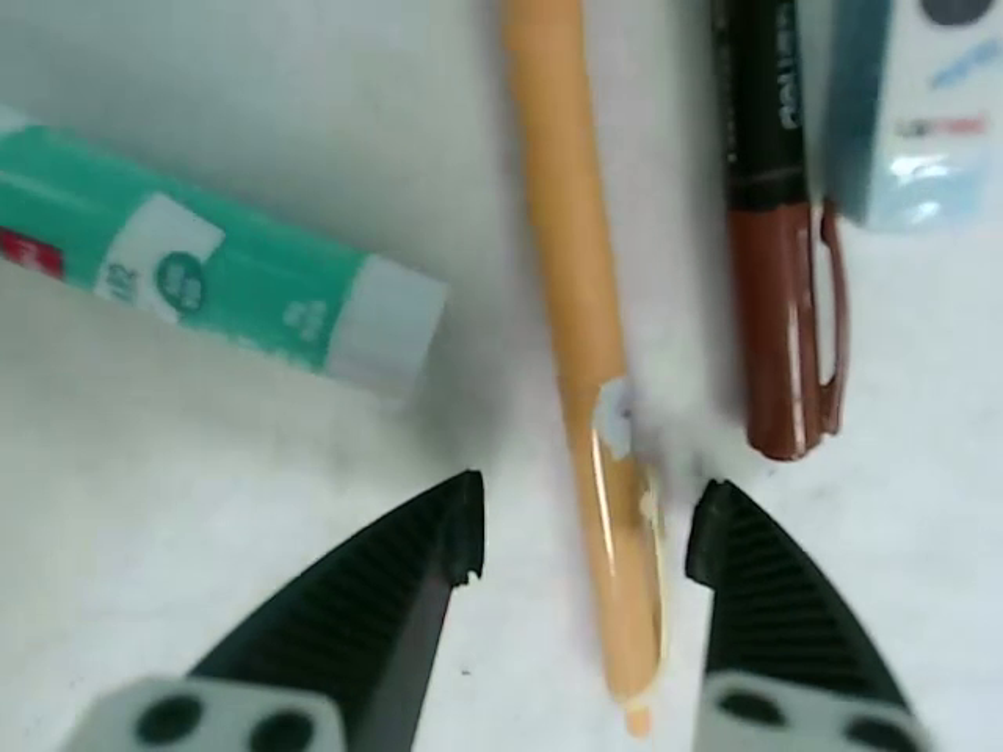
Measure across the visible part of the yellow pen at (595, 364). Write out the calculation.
Actual size ≈ 1.2 cm
Edges: (558, 370), (625, 361)
Size in the image = √((625 − 558)² + (370 − 361)²) = 68 px
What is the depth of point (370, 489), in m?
0.144
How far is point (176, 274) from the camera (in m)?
0.104
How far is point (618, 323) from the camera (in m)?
0.127
